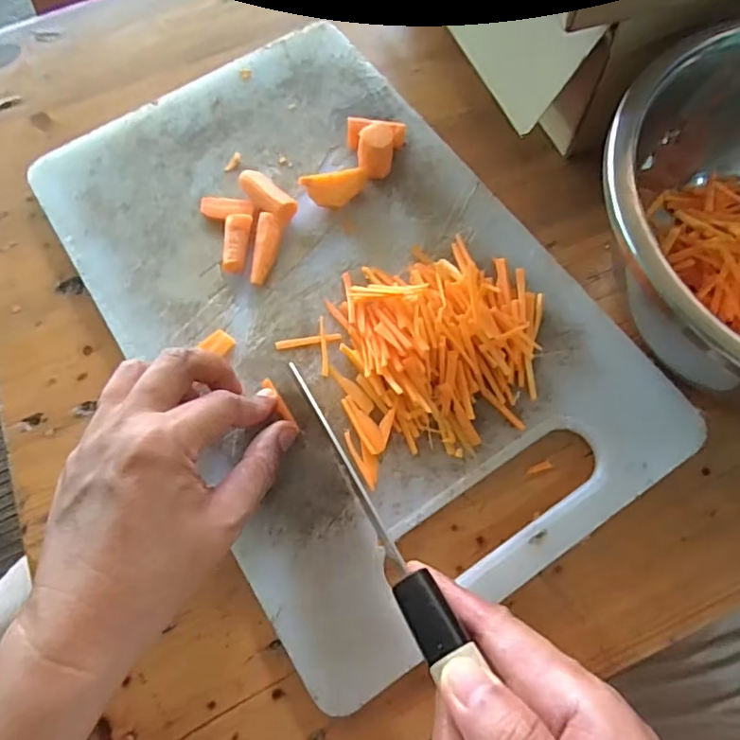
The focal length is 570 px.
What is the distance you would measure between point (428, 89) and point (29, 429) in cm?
36.0

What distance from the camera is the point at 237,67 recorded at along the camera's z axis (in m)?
0.43

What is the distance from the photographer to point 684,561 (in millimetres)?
300

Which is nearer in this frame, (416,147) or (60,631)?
(60,631)

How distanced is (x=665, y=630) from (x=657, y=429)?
0.334 feet

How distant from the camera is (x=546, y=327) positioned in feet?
1.11

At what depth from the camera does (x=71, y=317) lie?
367 millimetres

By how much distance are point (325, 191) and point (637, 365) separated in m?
0.22

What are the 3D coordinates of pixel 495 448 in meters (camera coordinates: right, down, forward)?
(0.068, 0.043, 0.311)

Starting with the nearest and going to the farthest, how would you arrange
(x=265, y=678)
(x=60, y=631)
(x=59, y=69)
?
(x=60, y=631)
(x=265, y=678)
(x=59, y=69)

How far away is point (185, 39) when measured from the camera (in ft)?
1.52

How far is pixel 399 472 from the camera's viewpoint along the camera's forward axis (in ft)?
1.01

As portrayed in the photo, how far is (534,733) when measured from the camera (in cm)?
17.6

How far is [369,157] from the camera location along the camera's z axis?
363mm

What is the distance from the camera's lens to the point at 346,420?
0.32 metres

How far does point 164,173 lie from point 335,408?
8.22 inches

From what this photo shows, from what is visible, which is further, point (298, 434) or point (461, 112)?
point (461, 112)

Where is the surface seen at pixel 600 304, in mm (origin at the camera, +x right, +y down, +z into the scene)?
(143, -41, 353)

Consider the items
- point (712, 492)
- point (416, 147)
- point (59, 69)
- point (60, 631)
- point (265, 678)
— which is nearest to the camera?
point (60, 631)

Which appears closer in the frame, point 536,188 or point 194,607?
point 194,607

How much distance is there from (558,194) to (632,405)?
0.16 m

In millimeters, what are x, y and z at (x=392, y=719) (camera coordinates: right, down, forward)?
(11, 168, 275)
